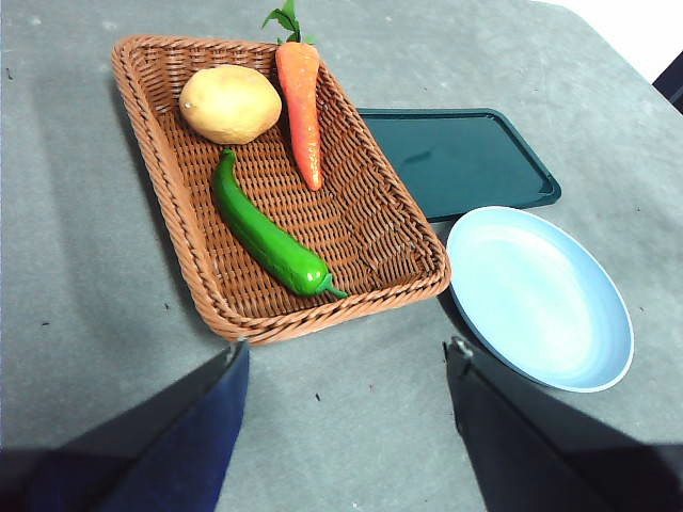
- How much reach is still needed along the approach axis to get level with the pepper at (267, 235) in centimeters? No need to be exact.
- 23 cm.
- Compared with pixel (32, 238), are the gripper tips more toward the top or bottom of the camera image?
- Bottom.
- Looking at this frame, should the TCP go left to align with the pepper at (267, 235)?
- Yes.
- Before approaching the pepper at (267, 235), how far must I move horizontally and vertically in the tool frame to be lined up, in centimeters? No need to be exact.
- 6 cm left, 4 cm down.
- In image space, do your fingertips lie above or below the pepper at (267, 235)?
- Below.
